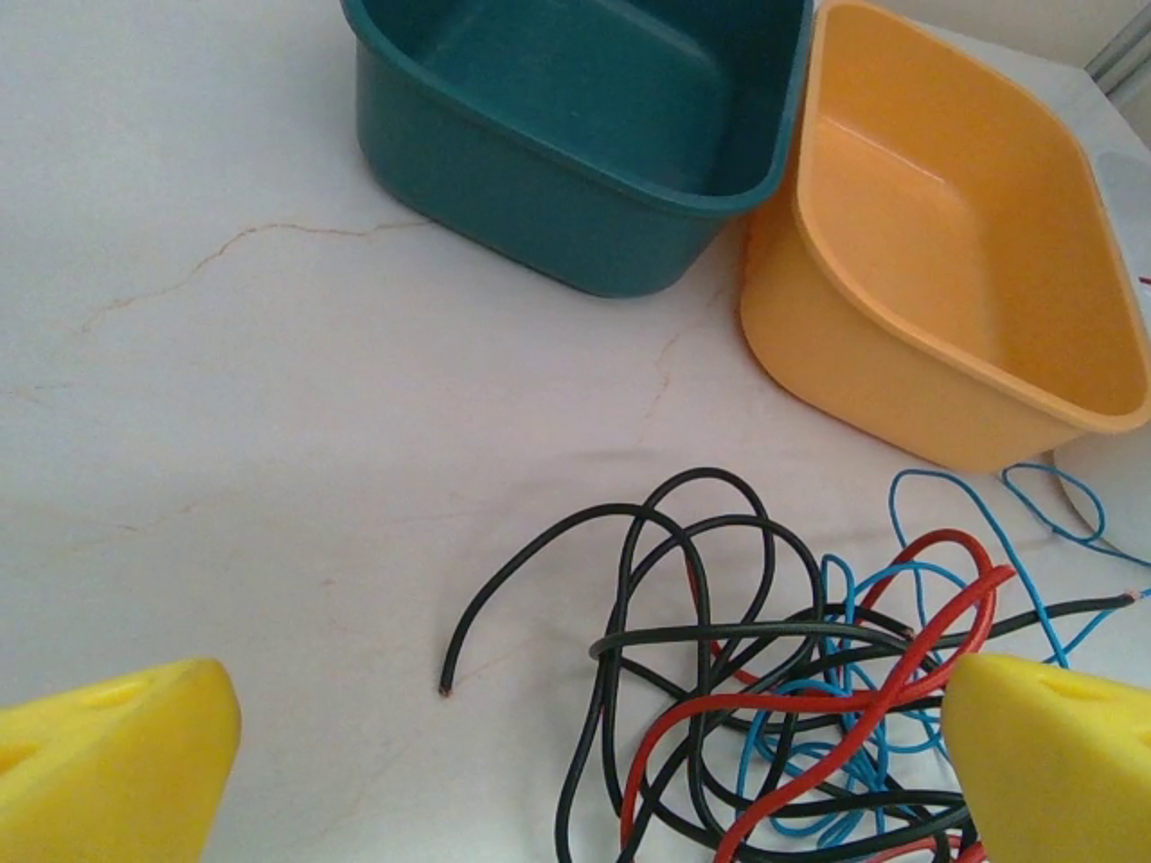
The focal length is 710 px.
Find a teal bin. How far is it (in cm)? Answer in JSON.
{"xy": [588, 135], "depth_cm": 33.1}
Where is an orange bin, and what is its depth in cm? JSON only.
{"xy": [937, 292], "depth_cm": 36.5}
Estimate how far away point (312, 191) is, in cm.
25.9
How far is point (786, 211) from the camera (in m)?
0.260
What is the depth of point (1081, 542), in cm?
30.5
